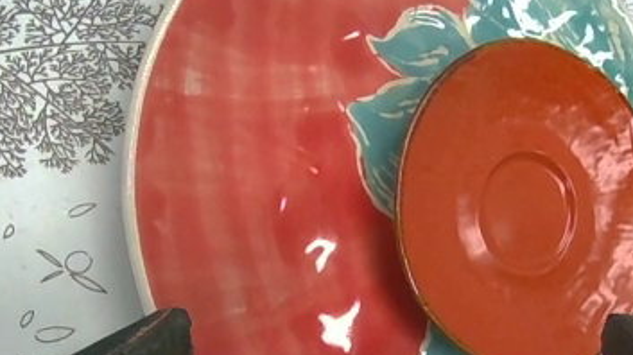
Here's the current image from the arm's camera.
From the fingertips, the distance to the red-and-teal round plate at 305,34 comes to 0.111 m.
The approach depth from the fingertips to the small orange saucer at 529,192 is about 0.095 m.
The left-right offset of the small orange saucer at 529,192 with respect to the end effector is 0.047 m to the right.
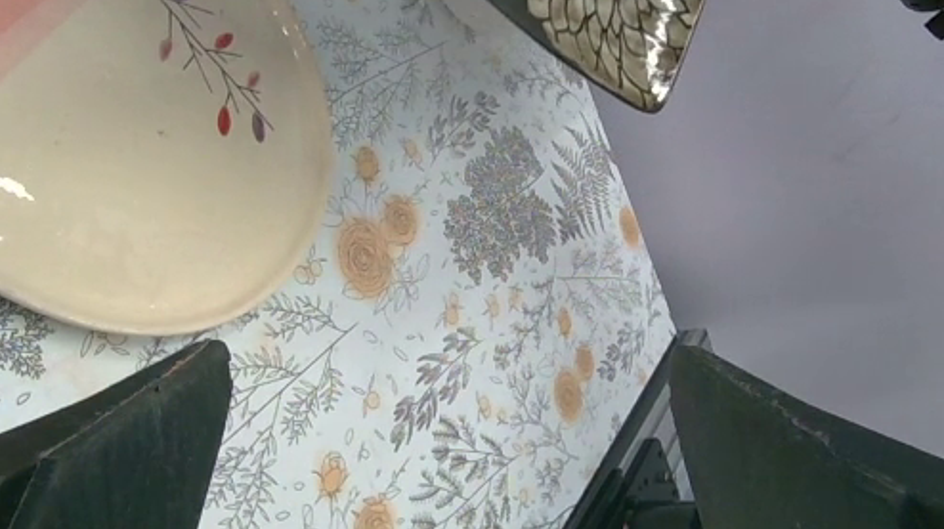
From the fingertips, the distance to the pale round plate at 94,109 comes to 0.225 m.
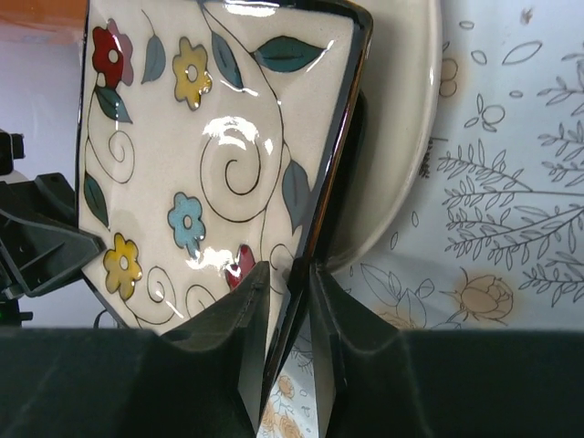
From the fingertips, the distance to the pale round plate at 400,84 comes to 0.084 m.
